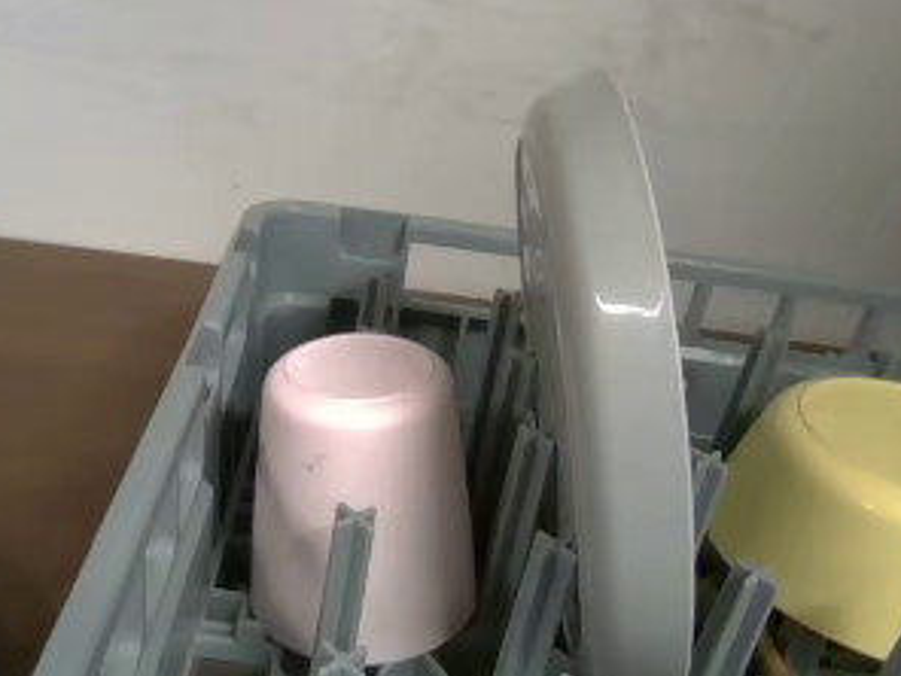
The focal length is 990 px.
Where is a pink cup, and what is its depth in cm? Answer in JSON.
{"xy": [360, 397], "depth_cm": 28.1}
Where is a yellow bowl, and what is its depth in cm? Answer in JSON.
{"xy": [893, 497], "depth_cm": 29.0}
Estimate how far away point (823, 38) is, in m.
0.541
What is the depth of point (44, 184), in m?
0.602
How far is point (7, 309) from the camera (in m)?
0.536
